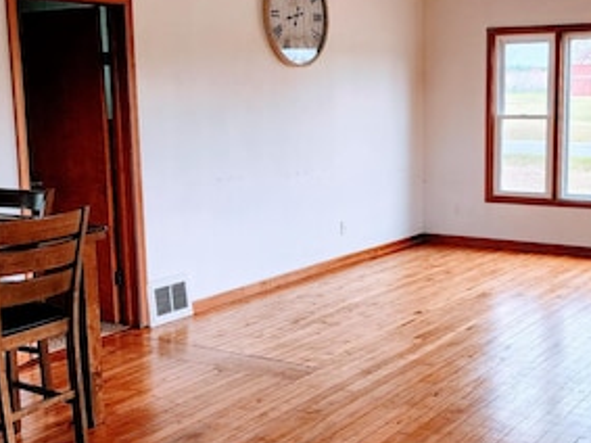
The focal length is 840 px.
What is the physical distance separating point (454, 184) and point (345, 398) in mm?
4498

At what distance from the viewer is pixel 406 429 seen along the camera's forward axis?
3.63 metres

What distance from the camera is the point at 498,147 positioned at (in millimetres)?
7856

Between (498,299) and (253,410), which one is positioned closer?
(253,410)

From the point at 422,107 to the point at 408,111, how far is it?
26cm

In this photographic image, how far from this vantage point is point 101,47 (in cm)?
536

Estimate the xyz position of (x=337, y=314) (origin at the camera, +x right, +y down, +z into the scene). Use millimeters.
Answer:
(284, 618, 5636)

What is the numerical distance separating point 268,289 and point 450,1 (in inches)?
134

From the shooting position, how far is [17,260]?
3.22 metres

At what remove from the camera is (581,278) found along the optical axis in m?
6.50

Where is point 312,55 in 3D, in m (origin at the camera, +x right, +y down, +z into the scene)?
(0.14, -1.31, 6.68)

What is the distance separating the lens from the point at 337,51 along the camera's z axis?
6972 mm

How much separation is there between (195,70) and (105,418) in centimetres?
260

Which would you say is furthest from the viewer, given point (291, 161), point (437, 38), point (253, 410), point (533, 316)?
point (437, 38)

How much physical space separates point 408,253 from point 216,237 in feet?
7.98

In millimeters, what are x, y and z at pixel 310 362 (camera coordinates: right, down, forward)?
(86, 764, 4615)

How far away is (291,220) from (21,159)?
2.41 m

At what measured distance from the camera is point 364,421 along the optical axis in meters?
3.75

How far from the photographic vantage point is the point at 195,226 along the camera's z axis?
19.1 feet

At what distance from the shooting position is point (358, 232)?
747 cm

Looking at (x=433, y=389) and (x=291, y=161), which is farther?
(x=291, y=161)

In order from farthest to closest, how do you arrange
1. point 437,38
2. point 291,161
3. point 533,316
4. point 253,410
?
1. point 437,38
2. point 291,161
3. point 533,316
4. point 253,410

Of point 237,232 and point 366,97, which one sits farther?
point 366,97
